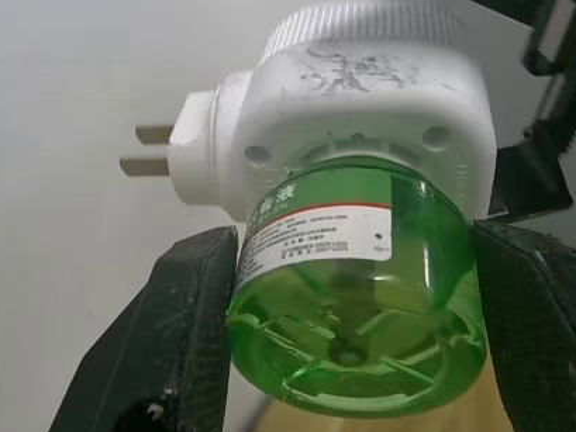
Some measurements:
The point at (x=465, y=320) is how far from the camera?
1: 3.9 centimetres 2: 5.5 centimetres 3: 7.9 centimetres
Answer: 3: 7.9 centimetres
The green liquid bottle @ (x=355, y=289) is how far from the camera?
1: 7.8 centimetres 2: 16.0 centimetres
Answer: 1: 7.8 centimetres
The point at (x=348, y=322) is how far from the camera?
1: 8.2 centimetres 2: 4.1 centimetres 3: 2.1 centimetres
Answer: 1: 8.2 centimetres
